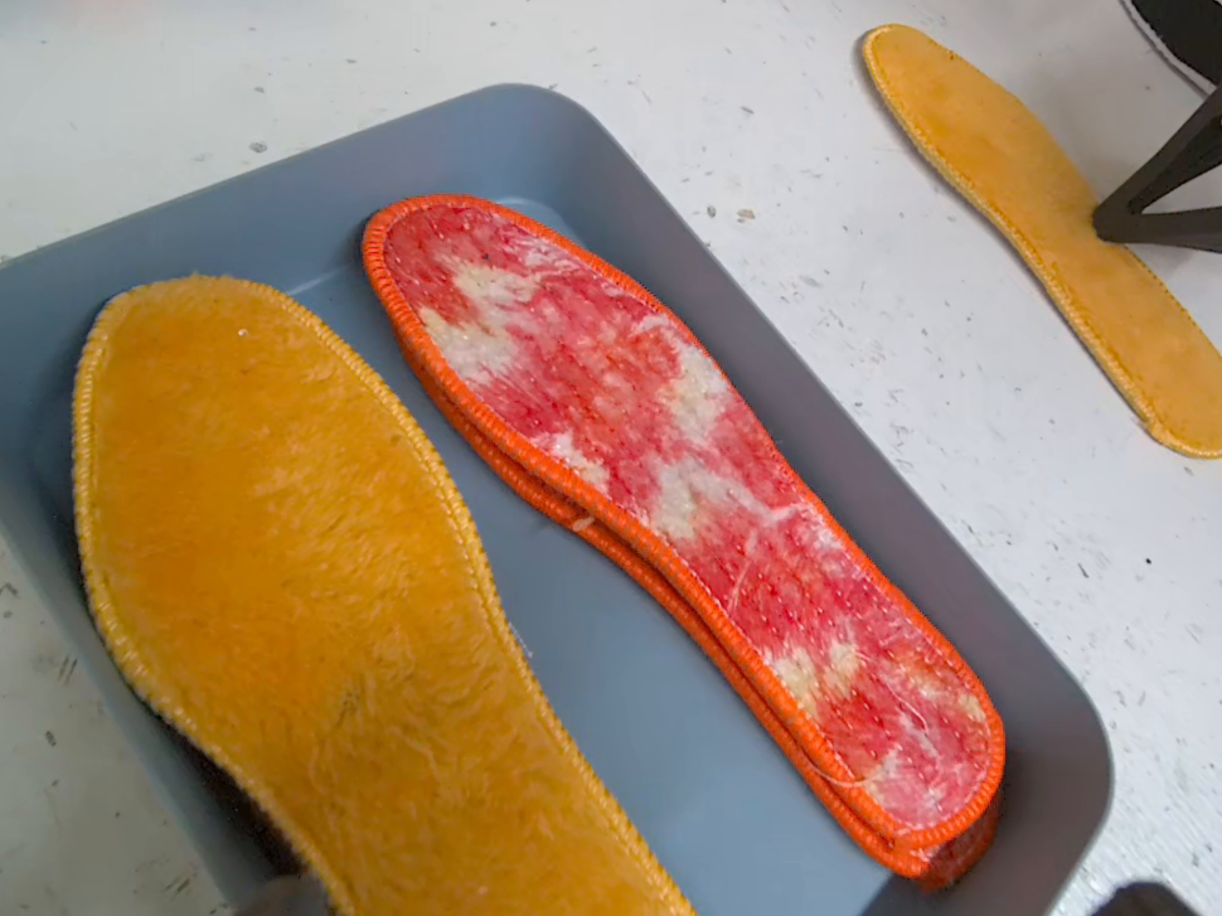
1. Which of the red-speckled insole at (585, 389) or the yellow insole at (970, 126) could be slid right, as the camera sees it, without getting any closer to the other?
the yellow insole
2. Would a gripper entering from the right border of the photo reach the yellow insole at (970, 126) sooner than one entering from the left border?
yes
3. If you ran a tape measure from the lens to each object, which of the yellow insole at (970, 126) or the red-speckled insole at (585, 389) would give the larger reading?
the yellow insole
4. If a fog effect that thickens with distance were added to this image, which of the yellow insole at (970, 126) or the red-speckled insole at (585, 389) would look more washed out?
the yellow insole
